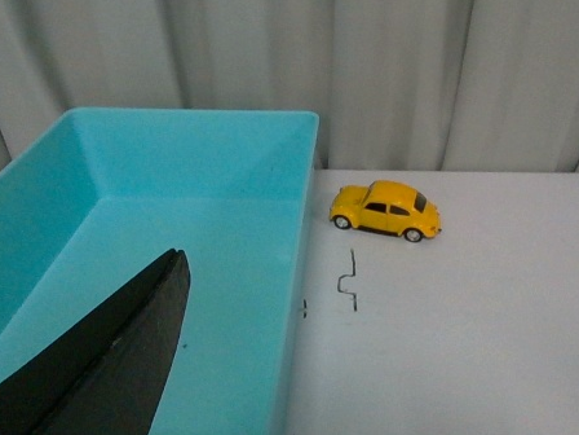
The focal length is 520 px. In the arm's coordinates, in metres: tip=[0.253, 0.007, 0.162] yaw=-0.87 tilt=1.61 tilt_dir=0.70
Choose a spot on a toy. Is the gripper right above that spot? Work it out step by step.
Toy: at (387, 207)
Where the gripper would land: below the image
Gap right in the image ≈ 0.039 m
Gap up in the image ≈ 0.313 m
Image right, in the arm's axes = (cos(yaw), sin(yaw)) = (cos(-0.87), sin(-0.87)) = (0.645, -0.764)
Image up, in the arm's axes = (-sin(yaw), cos(yaw)) = (0.764, 0.645)
Move = gap right × image right + gap up × image up = 0.039 × (0.645, -0.764) + 0.313 × (0.764, 0.645) = (0.264, 0.172) m
New position = tip + move = (0.253, 0.007) + (0.264, 0.172) = (0.517, 0.179) m
Distance to move = √(0.264² + 0.172²) = 0.315 m
Lined up (within 0.02 m)? 0.315 ≥ 0.02, so no
